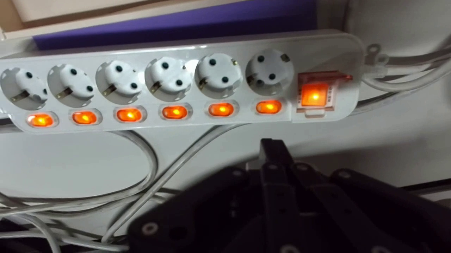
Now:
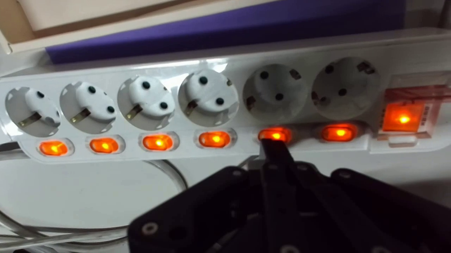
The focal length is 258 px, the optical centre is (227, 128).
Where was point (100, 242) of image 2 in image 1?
[80, 211]
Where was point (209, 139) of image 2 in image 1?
[170, 112]
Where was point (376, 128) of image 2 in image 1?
[296, 103]
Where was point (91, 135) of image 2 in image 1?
[74, 108]
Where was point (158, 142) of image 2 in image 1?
[129, 114]
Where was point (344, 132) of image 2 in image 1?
[272, 106]
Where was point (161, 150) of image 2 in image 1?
[132, 122]
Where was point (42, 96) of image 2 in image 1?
[30, 76]
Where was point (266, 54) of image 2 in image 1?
[210, 45]
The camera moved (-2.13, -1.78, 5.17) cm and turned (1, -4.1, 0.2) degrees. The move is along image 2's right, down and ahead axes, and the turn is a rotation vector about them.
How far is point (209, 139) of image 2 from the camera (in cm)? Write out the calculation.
In image 1: (170, 112)
Lens distortion: small
Without the rotation = (170, 112) rotated by (-1, 4.1, -0.2) degrees = (189, 117)
Shift in y = 117 − 139 = -22 px
Pixels from centre = 117 − 128 = -11 px
Depth = (focal length × move down − pixels from centre × move ahead) ÷ shift = (258 × (-1.78) − (-11) × 5.17) ÷ (-22) = (-459.24 − (-56.87)) ÷ (-22) = -402.37 ÷ (-22) = 18.3 cm
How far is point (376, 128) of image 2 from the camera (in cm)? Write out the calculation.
In image 1: (296, 103)
Lens distortion: small
Without the rotation = (296, 103) rotated by (-1, 4.1, -0.2) degrees = (316, 107)
Shift in x = 316 − 376 = -60 px
Pixels from centre = 316 − 227 = 89 px
Depth = (focal length × move right − pixels from centre × move ahead) ÷ shift = (258 × (-2.13) − 89 × 5.17) ÷ (-60) = (-549.54 − 460.13) ÷ (-60) = -1009.67 ÷ (-60) = 16.8 cm
